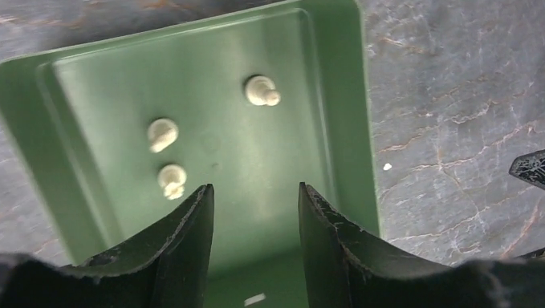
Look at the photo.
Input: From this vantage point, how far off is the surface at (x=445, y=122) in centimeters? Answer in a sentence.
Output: The camera is 30.3 cm from the surface at (x=445, y=122).
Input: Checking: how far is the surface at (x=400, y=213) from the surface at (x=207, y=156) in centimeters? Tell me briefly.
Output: Around 18.6 cm.
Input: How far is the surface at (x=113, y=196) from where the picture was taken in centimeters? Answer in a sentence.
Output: It's about 23.1 cm away.
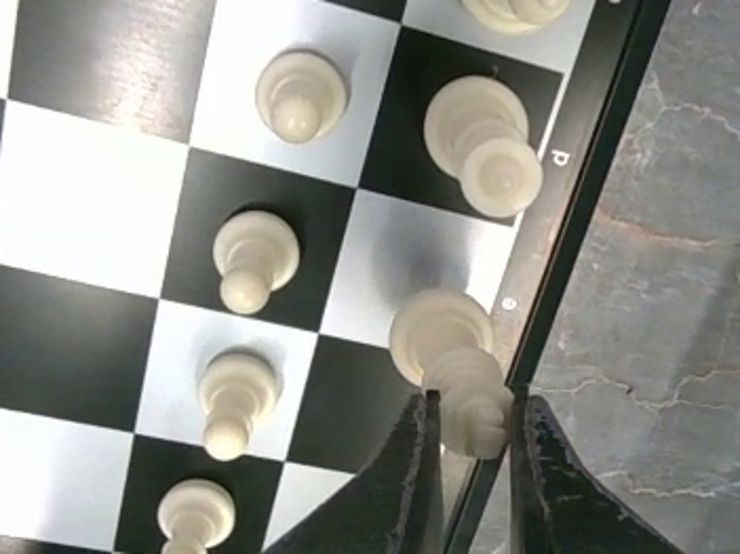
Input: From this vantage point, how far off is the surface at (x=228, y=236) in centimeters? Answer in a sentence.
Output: The camera is 17.4 cm from the surface at (x=228, y=236).
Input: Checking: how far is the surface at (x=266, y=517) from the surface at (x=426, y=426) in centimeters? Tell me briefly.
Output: Around 9.3 cm.
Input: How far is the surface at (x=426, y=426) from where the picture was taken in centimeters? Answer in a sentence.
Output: It's about 12.4 cm away.
